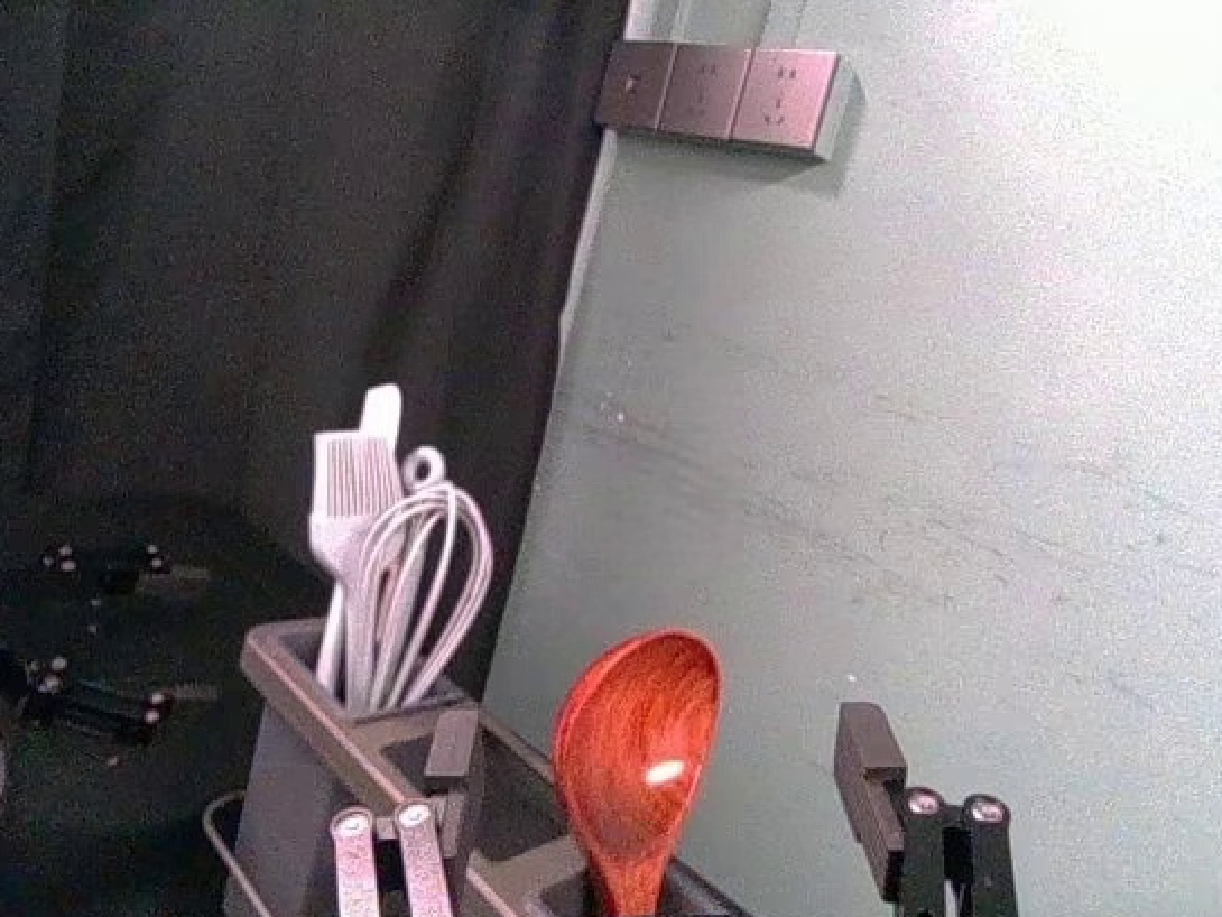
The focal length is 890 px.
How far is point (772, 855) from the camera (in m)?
0.83
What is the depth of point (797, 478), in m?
0.82
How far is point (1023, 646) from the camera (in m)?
0.70
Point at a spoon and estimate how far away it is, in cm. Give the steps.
Position in the image: (637, 716)
Opposite edges: (590, 866), (668, 630)
Span in pixels = √((668 - 590)² + (866 - 630)²) = 249 px
Actual span ≈ 6.9 cm
Distance = focal length × actual span / span in pixels = 890 × 6.9 / 249 = 24.7 cm
